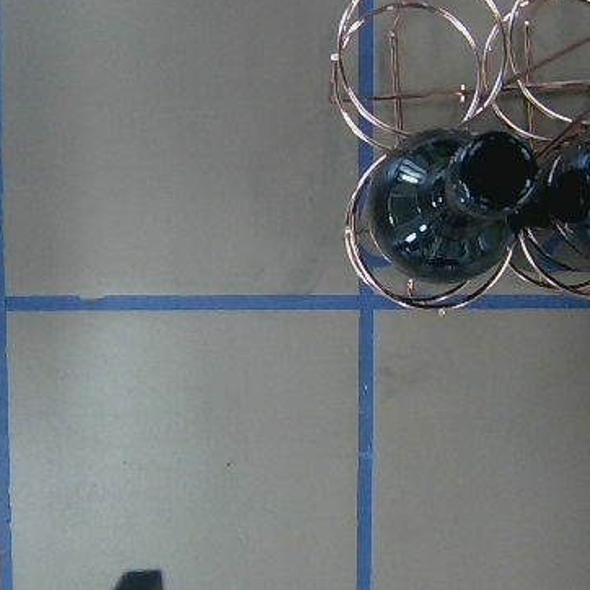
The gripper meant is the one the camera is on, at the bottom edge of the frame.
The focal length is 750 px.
From the end effector fingertips to the basket located at (x=419, y=26) it is 41.1 cm.
